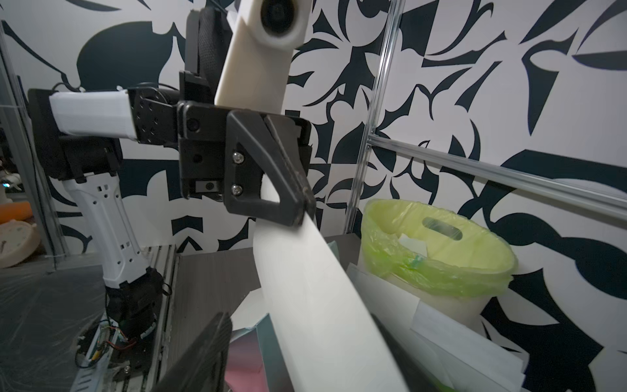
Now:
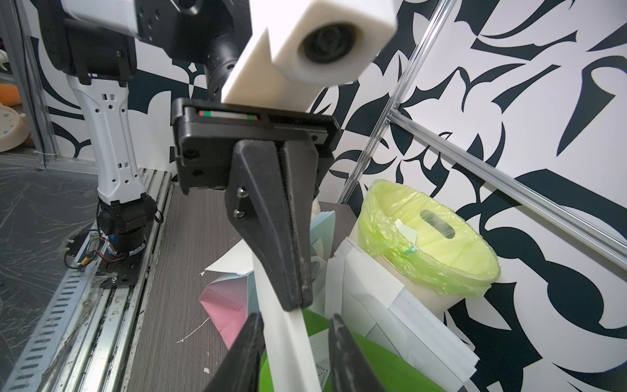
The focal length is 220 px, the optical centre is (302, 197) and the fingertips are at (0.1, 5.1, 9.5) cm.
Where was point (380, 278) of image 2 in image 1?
[394, 297]
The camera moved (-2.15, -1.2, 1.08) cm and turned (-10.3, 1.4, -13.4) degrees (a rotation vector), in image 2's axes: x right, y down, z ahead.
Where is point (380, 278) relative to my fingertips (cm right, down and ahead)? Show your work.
Match in image 1: (394, 297)
Lens distortion: small, but non-square pixels can throw off triangulation
Estimated depth ≈ 32.7 cm
Right of the camera ≈ 11.7 cm
Down from the camera ≈ 11.2 cm
From the fingertips = (right, down, depth) - fingertips = (11.7, 11.2, 32.7) - (0.1, 5.1, 9.5) = (11.6, 6.1, 23.2) cm
Would the fingertips close on that exact spot? no
